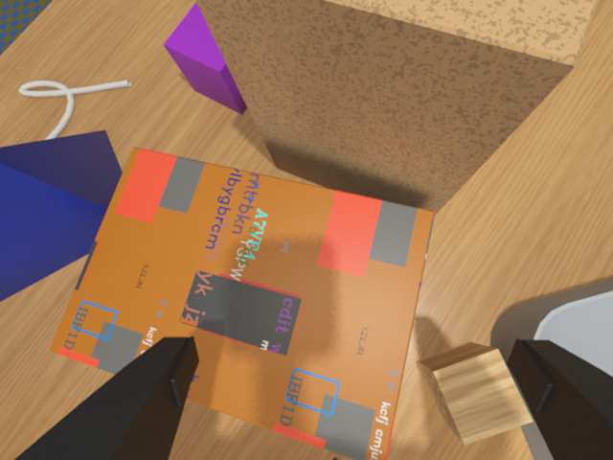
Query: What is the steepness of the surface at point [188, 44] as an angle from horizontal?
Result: 0°
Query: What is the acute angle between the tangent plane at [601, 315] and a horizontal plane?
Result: 0°
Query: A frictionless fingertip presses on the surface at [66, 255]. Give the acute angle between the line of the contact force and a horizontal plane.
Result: 0°
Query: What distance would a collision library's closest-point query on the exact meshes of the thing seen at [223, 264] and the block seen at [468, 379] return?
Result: 1.7 centimeters
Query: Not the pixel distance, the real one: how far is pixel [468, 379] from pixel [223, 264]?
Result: 12.7 centimeters
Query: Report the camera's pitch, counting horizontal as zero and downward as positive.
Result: 75°
